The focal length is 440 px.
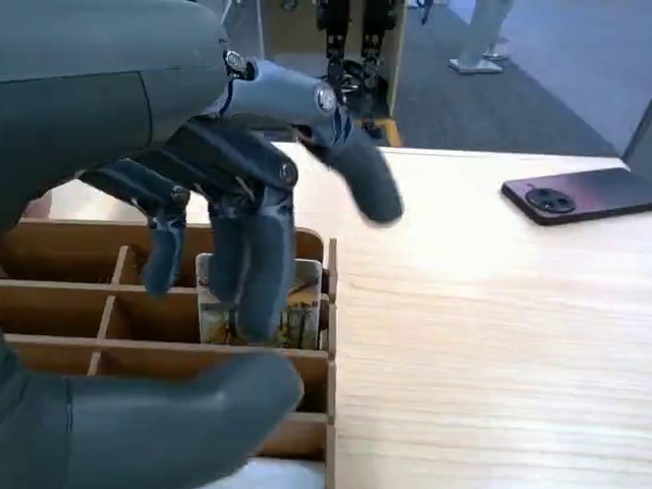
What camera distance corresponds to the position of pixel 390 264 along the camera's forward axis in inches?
15.85

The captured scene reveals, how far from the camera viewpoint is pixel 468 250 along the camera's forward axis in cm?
42.4

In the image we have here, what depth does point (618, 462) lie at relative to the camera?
26.8 cm

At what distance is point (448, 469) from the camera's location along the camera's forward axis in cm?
25.7

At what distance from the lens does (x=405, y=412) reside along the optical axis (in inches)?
11.20

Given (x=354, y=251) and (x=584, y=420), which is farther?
(x=354, y=251)

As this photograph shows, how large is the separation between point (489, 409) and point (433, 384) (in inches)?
1.42

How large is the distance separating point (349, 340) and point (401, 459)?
9.2 centimetres

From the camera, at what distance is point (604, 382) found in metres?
0.312

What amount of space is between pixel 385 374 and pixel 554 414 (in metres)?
0.106

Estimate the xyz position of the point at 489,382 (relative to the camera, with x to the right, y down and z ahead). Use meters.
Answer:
(0.108, 0.092, 0.306)

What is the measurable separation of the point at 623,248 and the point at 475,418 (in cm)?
26.1

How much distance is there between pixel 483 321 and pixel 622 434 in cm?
10.7

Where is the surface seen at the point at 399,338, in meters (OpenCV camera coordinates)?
(0.054, 0.070, 0.334)

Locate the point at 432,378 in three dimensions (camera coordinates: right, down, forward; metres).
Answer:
(0.071, 0.090, 0.306)

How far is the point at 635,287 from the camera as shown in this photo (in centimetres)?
39.3

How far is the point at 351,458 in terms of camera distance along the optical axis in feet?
0.843

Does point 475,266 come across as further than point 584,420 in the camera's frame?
Yes

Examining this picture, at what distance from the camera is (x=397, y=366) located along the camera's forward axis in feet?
1.027

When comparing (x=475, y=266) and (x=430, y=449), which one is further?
(x=475, y=266)

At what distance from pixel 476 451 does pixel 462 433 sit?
0.041 ft
